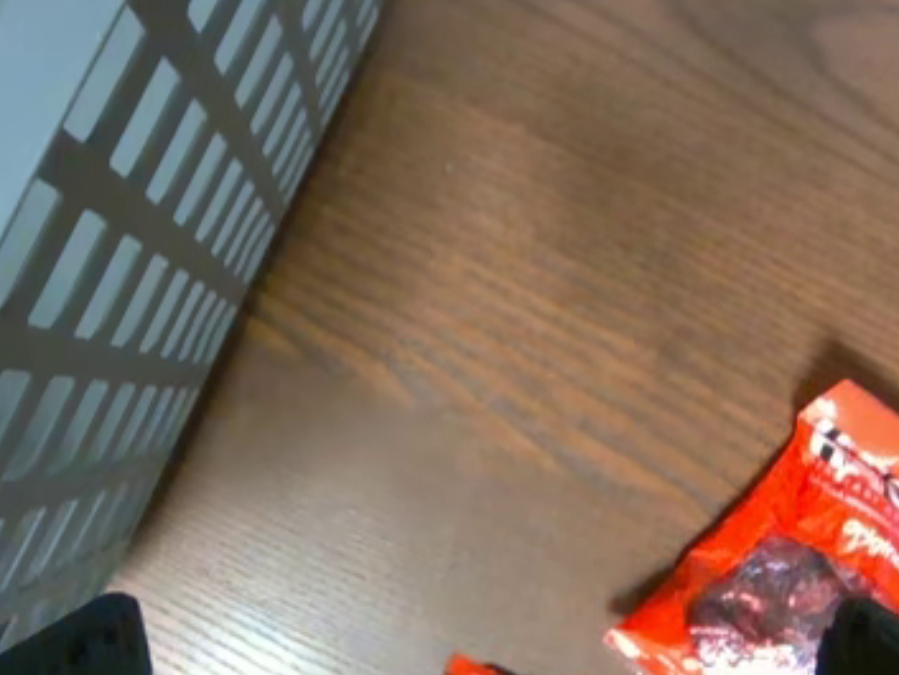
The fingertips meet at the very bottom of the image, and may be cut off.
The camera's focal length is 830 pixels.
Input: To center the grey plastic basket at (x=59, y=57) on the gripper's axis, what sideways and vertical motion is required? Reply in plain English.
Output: It's 61 mm left and 58 mm up.
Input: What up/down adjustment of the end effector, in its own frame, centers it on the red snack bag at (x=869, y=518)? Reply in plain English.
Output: It's 145 mm down.
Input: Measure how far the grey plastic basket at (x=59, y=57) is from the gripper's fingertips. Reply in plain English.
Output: It's 101 mm.
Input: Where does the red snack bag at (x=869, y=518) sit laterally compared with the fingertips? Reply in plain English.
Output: 166 mm right.
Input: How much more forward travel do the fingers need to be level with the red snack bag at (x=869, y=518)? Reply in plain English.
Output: Looks like 211 mm.
